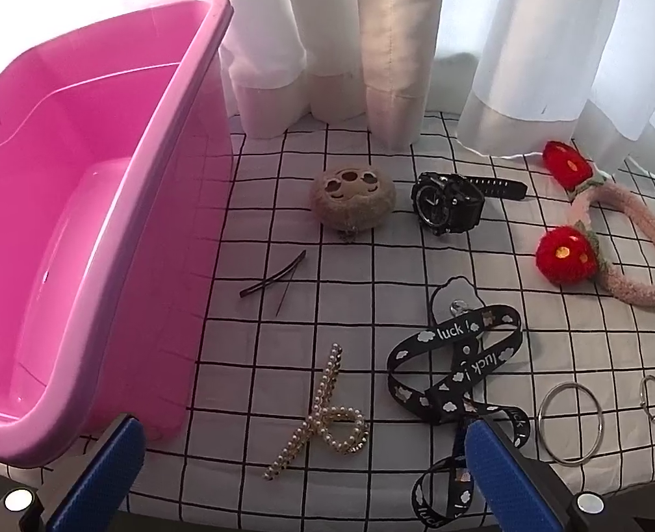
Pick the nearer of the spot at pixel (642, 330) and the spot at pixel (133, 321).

the spot at pixel (133, 321)

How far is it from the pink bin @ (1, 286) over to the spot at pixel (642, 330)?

25.6 inches

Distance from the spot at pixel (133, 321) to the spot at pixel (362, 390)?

7.2 inches

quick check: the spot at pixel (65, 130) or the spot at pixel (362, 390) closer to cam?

the spot at pixel (362, 390)

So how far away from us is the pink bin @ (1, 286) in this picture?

11.5 inches

